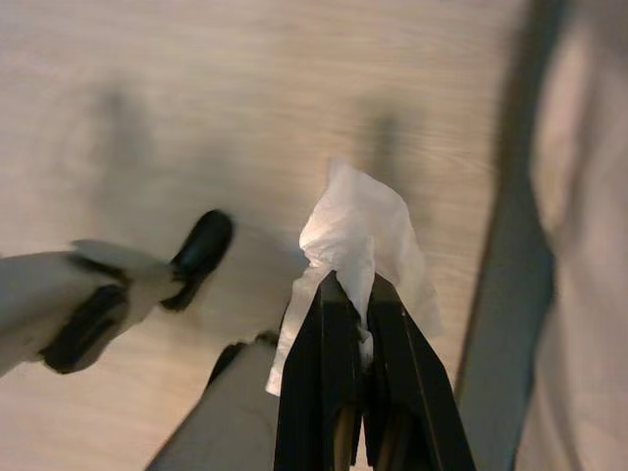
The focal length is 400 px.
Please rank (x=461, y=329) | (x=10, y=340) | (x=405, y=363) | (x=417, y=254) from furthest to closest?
(x=461, y=329)
(x=10, y=340)
(x=417, y=254)
(x=405, y=363)

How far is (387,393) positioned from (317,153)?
1.964ft

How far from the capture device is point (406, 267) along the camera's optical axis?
105mm

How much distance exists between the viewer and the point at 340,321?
0.251 ft

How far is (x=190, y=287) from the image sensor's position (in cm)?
65.0

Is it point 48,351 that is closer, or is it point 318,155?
point 48,351

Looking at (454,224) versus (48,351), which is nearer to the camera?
(48,351)

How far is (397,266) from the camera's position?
10.3 cm

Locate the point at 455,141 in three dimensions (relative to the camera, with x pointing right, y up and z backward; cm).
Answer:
(22.7, 14.2, -63.0)

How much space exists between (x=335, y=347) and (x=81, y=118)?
0.78 metres

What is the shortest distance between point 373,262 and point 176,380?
0.65 m

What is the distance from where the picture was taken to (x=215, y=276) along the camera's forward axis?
0.66 metres

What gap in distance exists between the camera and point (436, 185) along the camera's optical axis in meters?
0.63

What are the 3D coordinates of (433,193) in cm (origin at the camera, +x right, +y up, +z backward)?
(18.9, 5.9, -62.6)

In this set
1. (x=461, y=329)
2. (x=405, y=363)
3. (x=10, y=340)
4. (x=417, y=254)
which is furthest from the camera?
(x=461, y=329)

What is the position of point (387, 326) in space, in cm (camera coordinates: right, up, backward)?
(1.4, -1.8, -7.5)

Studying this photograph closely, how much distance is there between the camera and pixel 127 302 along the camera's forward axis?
1.295ft

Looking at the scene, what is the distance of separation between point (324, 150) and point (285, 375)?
59.4 centimetres

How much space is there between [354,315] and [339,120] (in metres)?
0.60

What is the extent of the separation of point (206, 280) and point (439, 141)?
1.450 feet

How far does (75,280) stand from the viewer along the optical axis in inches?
13.72

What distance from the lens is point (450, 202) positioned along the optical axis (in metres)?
0.62

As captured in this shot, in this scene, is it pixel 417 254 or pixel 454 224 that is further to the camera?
pixel 454 224
